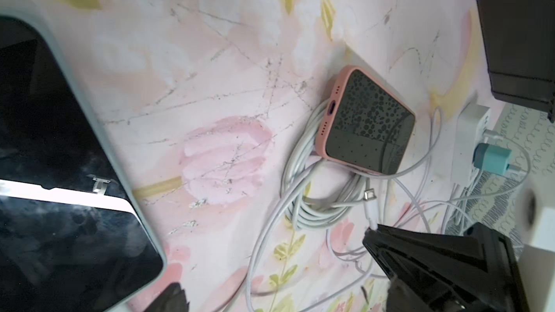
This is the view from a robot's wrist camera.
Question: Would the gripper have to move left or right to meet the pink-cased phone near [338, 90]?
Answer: Right.

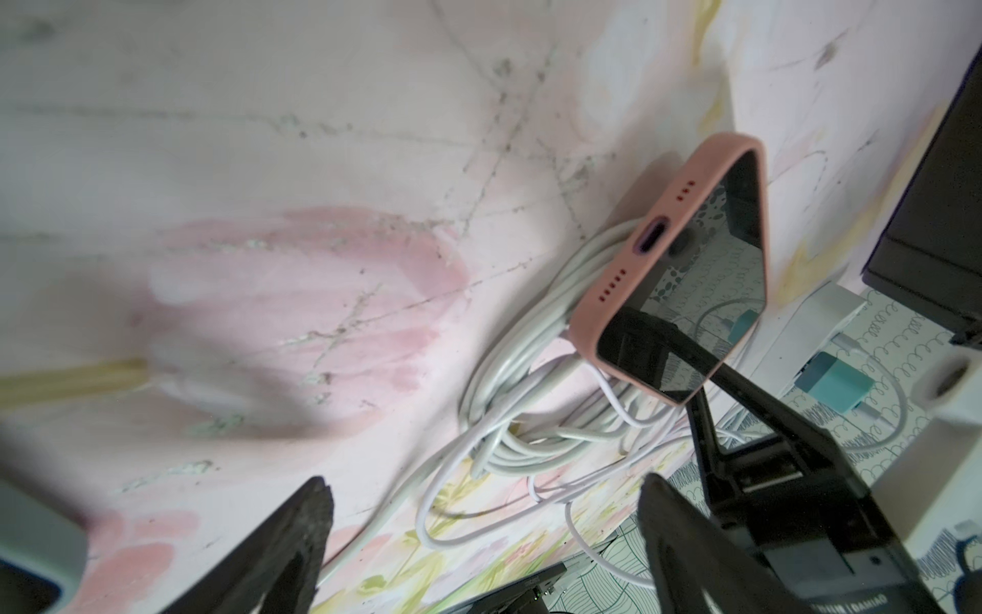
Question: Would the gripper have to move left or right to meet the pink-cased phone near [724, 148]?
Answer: Right.

